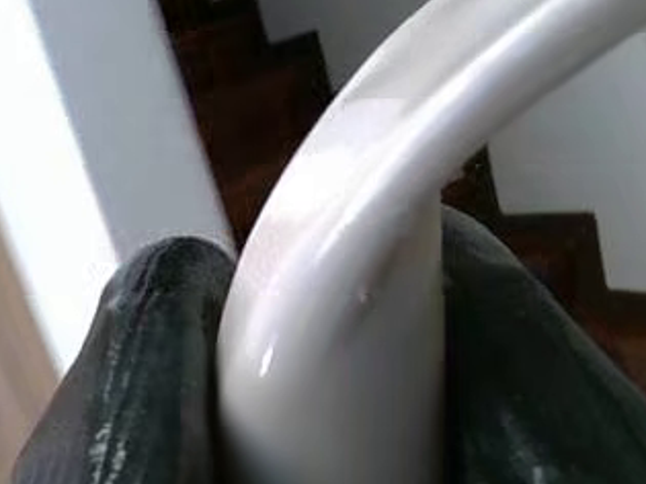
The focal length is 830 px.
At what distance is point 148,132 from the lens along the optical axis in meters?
0.88

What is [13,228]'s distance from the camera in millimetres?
1127

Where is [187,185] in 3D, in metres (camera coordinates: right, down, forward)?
(-0.150, -0.062, 0.907)

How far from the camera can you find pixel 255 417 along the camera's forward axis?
6.3 cm

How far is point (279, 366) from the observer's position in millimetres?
62

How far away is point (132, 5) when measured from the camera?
0.89 metres

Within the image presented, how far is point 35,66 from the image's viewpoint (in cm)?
86.3

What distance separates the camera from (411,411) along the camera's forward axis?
64 millimetres

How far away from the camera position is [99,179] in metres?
0.86

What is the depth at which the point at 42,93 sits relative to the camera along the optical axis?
87.2 centimetres
